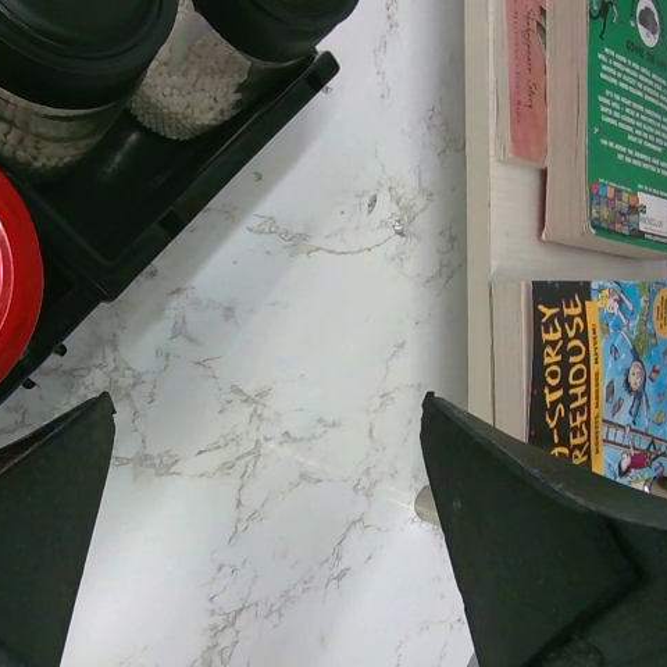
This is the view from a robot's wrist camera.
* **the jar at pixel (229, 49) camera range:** 0.192 metres
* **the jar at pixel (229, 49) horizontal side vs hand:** left
